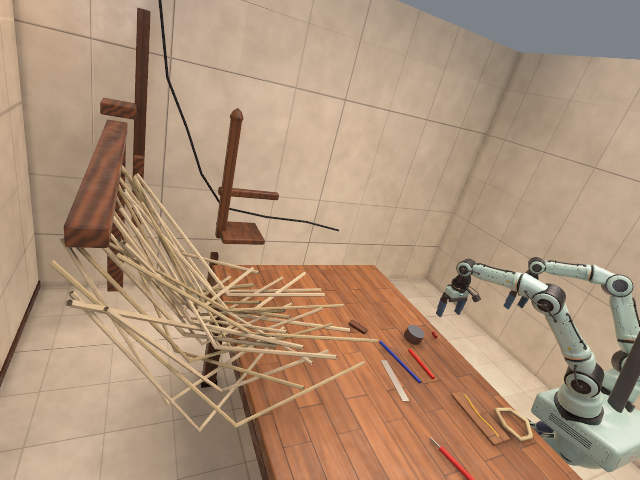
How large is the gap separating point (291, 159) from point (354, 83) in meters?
0.718

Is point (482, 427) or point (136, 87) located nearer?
point (482, 427)

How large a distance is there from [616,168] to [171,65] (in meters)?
2.954

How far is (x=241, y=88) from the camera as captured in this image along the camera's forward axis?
2.349 metres

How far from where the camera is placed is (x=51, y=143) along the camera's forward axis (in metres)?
2.089

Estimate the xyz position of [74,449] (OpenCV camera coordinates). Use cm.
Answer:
(-108.4, 92.5, 158.6)

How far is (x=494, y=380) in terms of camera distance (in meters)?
2.706

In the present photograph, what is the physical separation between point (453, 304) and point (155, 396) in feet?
9.202

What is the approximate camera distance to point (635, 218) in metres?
2.327

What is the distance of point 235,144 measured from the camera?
6.995ft

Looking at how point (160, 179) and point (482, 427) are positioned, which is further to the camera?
point (160, 179)

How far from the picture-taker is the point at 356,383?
52.40 inches

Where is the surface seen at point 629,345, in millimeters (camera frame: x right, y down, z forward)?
(1246, 425, 1447)

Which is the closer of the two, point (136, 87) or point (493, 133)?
point (136, 87)

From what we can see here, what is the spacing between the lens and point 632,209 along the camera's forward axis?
2342mm

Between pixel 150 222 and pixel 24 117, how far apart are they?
1.441 m

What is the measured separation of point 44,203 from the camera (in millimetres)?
2218

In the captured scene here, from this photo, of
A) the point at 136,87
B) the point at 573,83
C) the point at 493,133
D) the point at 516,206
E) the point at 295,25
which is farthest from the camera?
the point at 493,133

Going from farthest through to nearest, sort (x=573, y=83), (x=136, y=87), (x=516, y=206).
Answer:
(x=516, y=206) > (x=573, y=83) > (x=136, y=87)

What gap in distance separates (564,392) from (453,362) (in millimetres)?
405

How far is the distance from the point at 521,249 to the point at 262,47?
2.537 metres

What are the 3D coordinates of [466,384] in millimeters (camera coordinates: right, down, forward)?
(600, 592, 1472)

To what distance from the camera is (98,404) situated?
179.7cm
